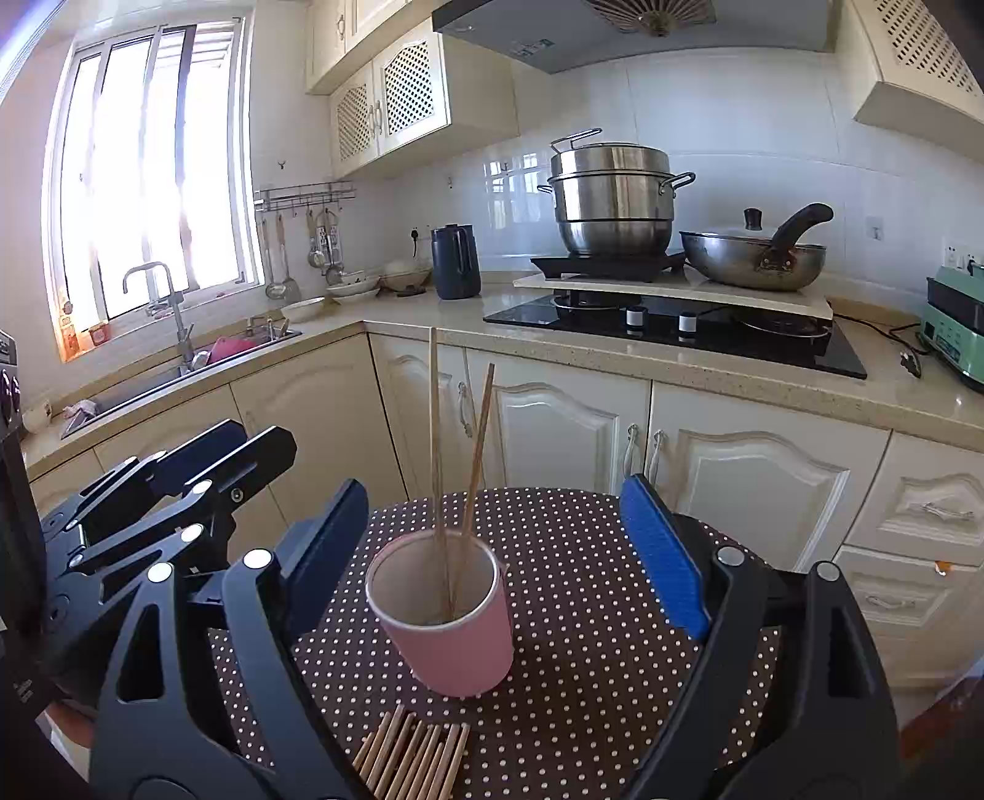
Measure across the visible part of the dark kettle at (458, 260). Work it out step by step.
True span: about 13.8 cm
Opposite edges: (433, 264), (477, 258)
Span in the image = sqrt((477 - 433)^2 + (264 - 258)^2) = 44 px
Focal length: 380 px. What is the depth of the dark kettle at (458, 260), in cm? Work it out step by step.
Depth = focal length * true span / span in the image = 380 * 13.8 / 44 = 119.2 cm
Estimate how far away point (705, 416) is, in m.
0.511
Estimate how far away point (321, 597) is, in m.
0.076
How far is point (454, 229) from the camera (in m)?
1.088
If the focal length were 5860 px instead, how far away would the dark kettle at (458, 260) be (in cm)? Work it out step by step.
Depth = focal length * true span / span in the image = 5860 * 13.8 / 44 = 1837.9 cm
